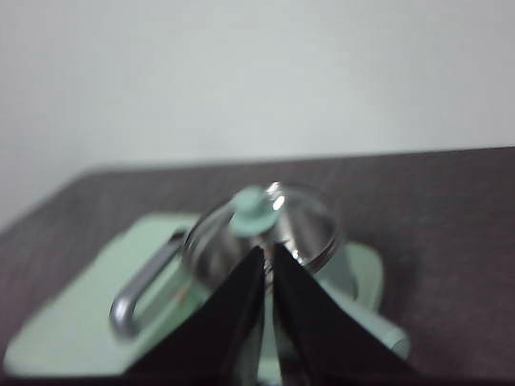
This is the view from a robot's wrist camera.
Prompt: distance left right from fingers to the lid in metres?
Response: 0.012m right.

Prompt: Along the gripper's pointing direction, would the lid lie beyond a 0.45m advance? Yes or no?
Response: No.

